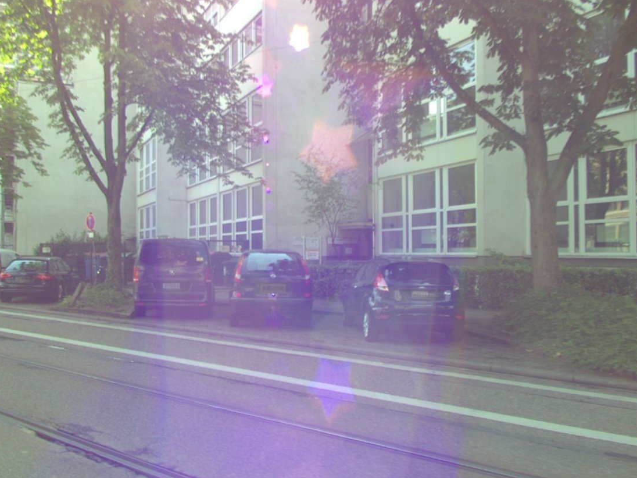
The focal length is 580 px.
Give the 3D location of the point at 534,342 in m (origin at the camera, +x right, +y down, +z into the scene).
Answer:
(3.37, 1.58, 9.47)

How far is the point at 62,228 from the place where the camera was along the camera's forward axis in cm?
3530

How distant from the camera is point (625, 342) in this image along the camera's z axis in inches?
306

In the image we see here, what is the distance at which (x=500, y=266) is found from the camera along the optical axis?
16340 millimetres

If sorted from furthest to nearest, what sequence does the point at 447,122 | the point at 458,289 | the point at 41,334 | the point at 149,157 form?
the point at 149,157 → the point at 447,122 → the point at 41,334 → the point at 458,289

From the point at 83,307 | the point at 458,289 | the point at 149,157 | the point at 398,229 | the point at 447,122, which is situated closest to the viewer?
the point at 458,289

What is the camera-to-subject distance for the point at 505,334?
34.8ft

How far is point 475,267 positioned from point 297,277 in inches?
264

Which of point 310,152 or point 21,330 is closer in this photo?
point 21,330

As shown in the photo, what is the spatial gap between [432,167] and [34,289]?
13.3m

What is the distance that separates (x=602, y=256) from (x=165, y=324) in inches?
467

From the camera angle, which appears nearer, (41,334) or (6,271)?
(41,334)

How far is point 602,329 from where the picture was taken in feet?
28.5

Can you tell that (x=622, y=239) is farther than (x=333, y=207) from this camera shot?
No

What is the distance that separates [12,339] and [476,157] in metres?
13.8

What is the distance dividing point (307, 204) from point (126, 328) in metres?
12.4

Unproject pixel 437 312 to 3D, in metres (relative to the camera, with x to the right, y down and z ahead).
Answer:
(1.92, 1.16, 9.63)

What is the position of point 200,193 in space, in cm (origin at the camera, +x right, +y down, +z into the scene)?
(-616, -228, 2969)

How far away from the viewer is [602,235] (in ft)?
55.1

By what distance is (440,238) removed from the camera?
64.7 ft

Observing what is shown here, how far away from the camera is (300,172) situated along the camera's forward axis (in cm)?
2322

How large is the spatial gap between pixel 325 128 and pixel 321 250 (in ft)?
16.0

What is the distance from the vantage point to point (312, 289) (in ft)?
37.5
